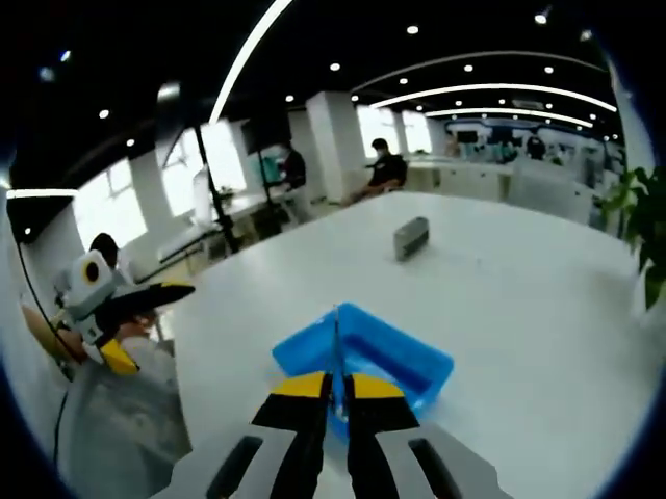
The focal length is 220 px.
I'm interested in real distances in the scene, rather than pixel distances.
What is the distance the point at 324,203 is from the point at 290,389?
4.643 metres

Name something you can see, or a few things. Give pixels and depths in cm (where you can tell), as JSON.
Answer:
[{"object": "tweezers", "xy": [335, 347]}, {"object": "container", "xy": [364, 358], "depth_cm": 26.5}]

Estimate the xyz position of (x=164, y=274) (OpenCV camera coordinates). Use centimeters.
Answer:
(-304.3, 15.7, 306.9)

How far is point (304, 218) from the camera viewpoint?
248.6 cm

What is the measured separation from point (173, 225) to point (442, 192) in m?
4.264

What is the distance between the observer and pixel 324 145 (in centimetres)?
365.1

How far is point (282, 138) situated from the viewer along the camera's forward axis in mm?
1585

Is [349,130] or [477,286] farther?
[349,130]

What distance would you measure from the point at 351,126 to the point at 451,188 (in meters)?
2.375

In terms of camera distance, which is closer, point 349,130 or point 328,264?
point 328,264

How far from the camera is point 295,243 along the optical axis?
0.705 metres

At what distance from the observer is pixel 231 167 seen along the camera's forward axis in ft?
11.561

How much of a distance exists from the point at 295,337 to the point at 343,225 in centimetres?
57.8

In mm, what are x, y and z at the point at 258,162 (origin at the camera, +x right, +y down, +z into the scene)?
(-685, -916, 1716)

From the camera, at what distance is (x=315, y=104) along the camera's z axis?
3.233 meters

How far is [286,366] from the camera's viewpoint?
0.239 meters

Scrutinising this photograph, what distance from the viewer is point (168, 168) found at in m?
2.745

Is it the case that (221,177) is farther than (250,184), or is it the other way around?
(250,184)
